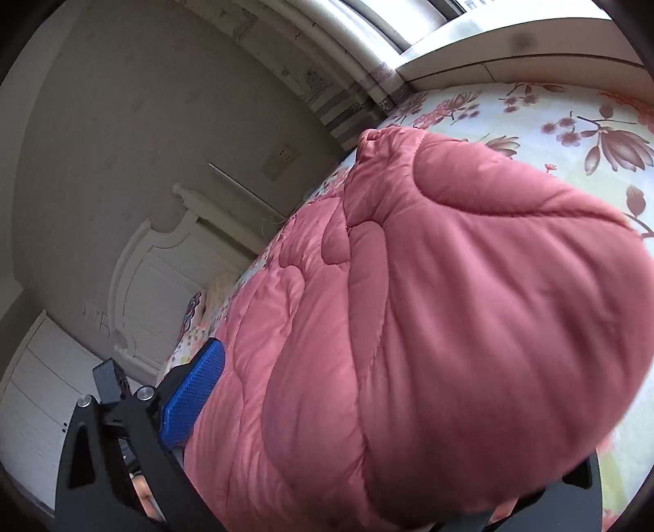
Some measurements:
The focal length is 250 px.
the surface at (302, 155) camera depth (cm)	108.3
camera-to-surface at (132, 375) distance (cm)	158.0
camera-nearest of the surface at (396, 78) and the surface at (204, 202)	surface at (396, 78)
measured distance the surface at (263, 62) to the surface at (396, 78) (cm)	58.2
